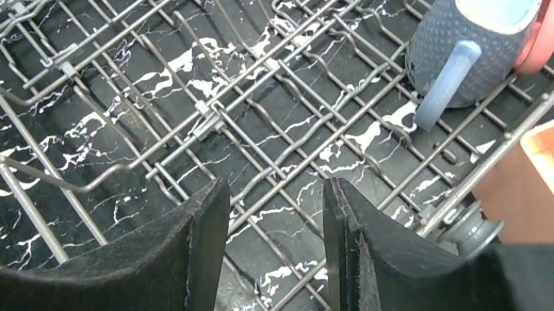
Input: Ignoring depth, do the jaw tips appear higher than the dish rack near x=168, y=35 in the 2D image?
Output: No.
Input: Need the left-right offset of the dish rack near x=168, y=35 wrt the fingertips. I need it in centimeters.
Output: 9.6 centimeters left.
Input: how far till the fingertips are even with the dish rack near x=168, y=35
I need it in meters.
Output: Close to 0.205 meters.
